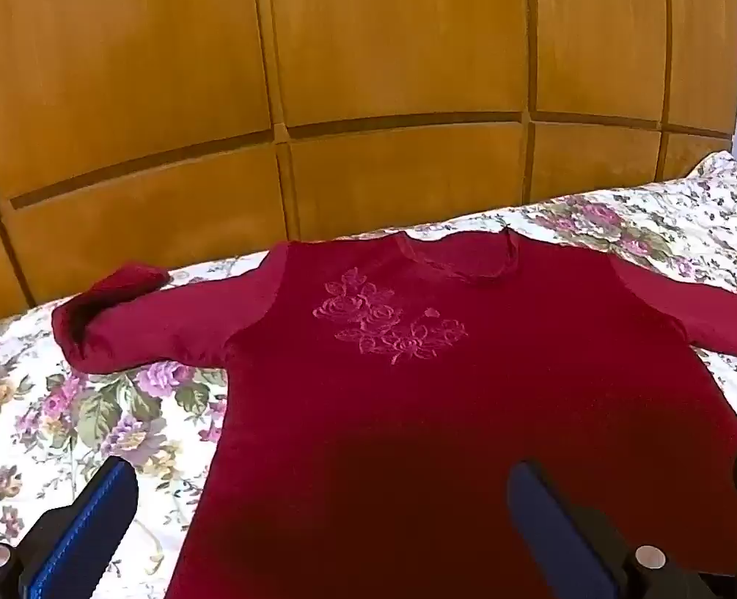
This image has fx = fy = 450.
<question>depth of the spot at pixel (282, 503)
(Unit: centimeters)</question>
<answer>25.3cm</answer>
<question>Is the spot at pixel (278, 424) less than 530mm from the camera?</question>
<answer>Yes</answer>
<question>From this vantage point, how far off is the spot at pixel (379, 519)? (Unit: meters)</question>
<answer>0.244m</answer>
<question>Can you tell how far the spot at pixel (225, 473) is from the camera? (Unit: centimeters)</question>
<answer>27.1cm</answer>
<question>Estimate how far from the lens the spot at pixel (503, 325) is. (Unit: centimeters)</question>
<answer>39.5cm</answer>
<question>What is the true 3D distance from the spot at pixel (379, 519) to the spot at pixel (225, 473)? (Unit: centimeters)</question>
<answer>10.6cm</answer>
